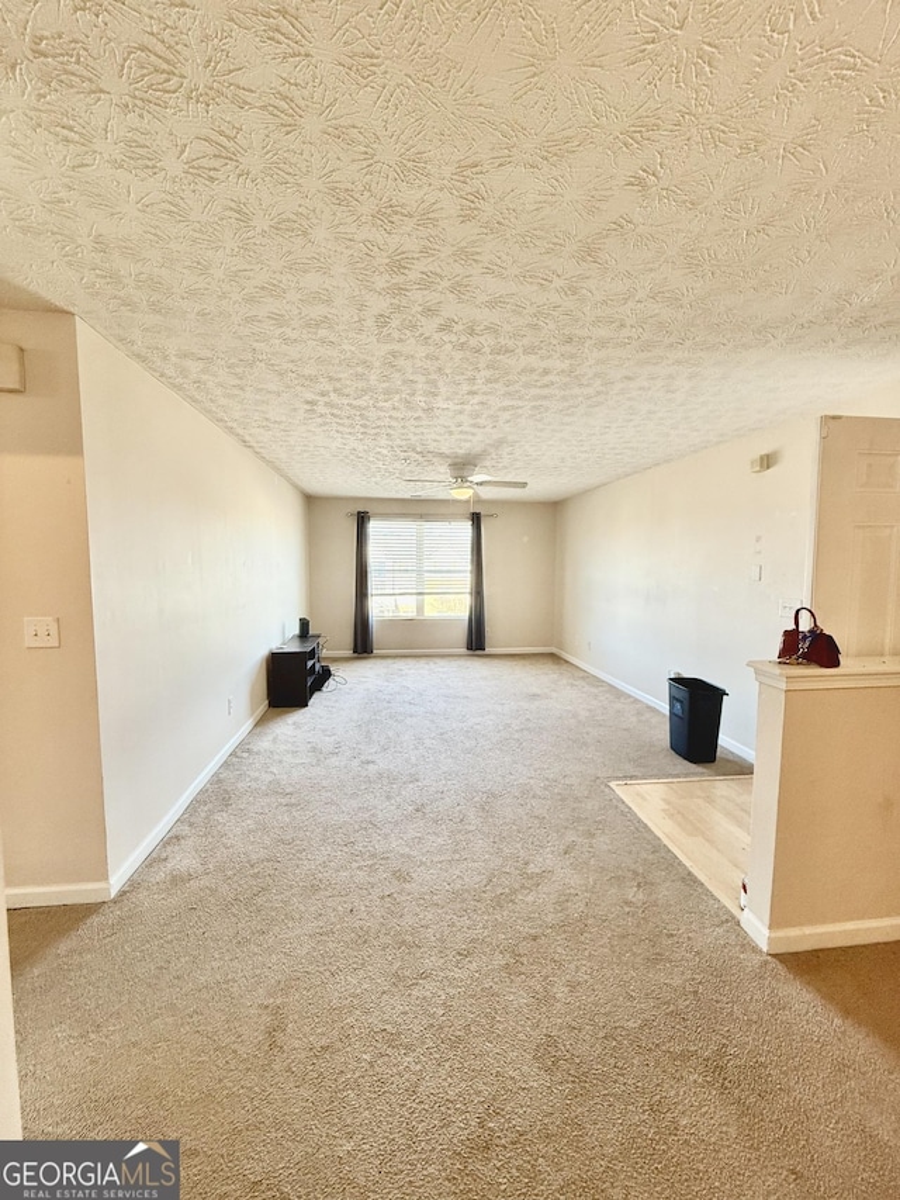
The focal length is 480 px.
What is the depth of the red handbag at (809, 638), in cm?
175.2
